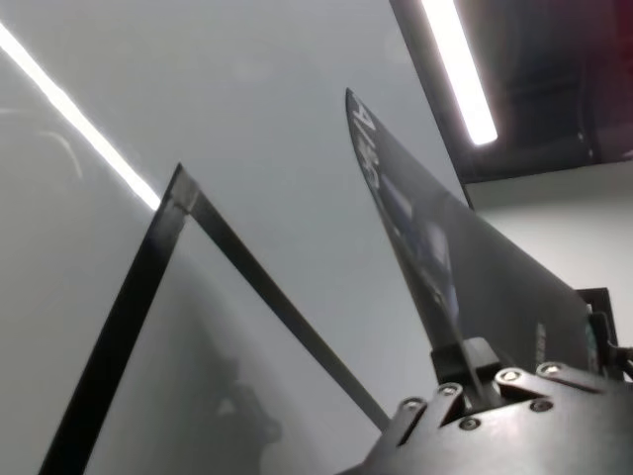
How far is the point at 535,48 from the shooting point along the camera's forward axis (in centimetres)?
237.3

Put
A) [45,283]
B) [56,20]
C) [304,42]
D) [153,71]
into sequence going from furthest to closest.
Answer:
[304,42] > [153,71] > [56,20] > [45,283]

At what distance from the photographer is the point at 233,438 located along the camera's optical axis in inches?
10.46

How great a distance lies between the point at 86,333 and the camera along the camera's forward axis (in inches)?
8.02

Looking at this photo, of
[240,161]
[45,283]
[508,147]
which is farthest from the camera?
[508,147]

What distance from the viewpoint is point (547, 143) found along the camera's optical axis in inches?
96.47

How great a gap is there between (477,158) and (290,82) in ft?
7.693

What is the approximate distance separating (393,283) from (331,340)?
0.415 feet

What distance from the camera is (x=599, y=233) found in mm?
2183

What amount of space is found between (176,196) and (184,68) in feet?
0.210

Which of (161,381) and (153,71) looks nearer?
(161,381)

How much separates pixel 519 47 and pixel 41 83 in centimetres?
247.4

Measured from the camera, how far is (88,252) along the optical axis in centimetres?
21.0

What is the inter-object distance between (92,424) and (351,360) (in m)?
0.216

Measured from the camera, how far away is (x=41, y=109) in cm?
20.3

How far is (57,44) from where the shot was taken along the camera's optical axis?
214 mm

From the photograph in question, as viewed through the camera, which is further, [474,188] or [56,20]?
[474,188]

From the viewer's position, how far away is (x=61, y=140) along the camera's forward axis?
0.208 m

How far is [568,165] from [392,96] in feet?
6.901

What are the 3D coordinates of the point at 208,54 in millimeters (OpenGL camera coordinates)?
(-57, 96, -297)

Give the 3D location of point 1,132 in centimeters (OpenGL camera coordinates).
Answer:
(-10.1, 3.6, -18.8)

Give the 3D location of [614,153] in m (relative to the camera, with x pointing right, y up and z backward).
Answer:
(1.149, 0.373, -2.372)

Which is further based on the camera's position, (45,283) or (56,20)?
(56,20)
